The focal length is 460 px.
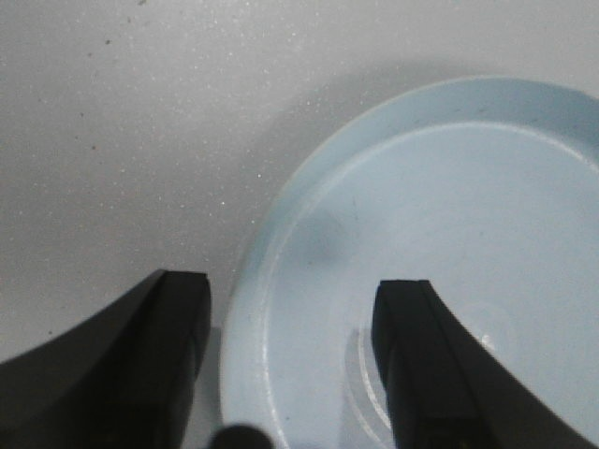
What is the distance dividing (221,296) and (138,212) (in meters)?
0.040

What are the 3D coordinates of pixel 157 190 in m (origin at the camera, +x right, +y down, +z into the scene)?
(-0.048, -0.004, 0.156)

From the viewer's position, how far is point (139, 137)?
156 mm

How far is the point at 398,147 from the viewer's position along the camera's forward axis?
0.549 ft

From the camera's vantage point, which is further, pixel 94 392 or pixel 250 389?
pixel 250 389

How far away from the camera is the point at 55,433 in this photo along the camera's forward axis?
6.4 cm

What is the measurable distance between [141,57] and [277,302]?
0.096 meters

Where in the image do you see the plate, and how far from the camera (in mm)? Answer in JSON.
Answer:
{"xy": [448, 186], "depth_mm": 169}

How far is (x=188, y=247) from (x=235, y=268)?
0.058 ft

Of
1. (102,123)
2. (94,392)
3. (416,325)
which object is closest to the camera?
(94,392)

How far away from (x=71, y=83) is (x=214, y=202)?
6.1 cm

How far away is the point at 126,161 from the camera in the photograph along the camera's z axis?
15.5cm

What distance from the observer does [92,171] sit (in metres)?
0.154

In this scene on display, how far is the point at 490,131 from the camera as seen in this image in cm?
17.2

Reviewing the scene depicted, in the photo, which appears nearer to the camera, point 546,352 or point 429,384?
point 429,384

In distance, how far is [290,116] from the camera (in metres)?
0.163

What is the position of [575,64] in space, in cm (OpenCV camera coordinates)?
(10.5, -5.3, 17.7)

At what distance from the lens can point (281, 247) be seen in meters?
0.161
